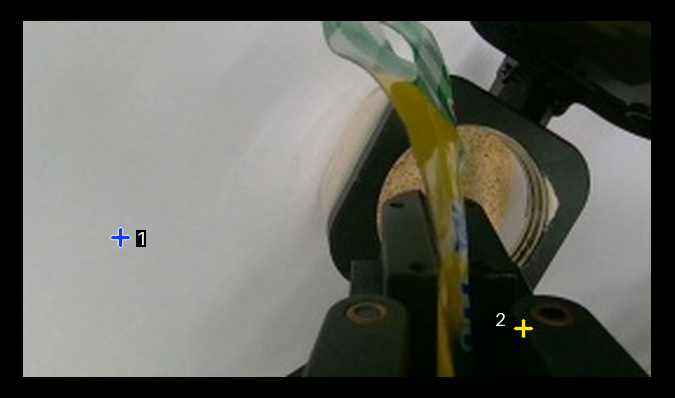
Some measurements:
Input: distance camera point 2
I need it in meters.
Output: Point 2 sits about 0.069 m away.
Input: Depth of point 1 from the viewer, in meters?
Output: About 0.239 m.
